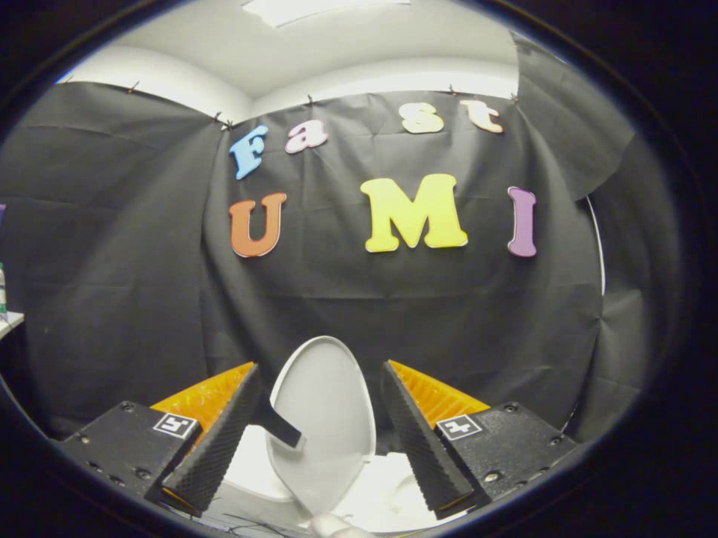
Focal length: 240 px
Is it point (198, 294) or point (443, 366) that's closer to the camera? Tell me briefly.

Point (443, 366) is nearer.

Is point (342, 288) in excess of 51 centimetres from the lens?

Yes.

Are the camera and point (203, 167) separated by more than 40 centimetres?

Yes.

